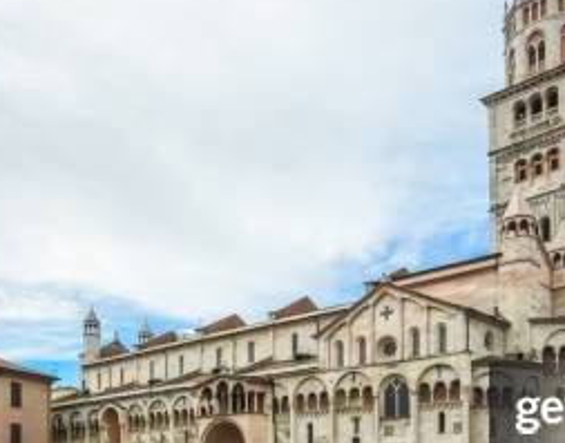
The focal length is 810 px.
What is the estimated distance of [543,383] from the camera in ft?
163

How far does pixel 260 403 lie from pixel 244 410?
1.30m

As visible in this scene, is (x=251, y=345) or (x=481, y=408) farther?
(x=251, y=345)

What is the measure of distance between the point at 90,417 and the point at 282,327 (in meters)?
22.8

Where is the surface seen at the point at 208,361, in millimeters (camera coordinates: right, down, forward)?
(-6955, 13671, 78551)

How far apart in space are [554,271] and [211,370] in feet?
113

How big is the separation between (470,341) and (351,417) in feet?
35.7

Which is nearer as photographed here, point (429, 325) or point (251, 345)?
point (429, 325)

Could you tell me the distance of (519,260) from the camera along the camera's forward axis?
54.0m

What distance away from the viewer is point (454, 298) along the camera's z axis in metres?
58.5

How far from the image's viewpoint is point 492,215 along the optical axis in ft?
221

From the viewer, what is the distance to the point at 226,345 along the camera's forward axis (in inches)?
3032

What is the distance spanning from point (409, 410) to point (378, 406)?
8.68ft

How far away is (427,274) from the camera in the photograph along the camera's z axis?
61.1 metres

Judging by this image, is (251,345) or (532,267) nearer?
(532,267)

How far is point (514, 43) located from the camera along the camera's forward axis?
68812 millimetres

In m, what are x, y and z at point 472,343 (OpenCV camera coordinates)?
(12.19, 7.83, 50.17)

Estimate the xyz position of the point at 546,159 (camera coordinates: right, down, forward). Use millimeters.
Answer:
(21559, -4953, 64190)

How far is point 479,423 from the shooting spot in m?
48.3

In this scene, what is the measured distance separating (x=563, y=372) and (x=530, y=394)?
3110 millimetres

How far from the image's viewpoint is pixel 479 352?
50060mm
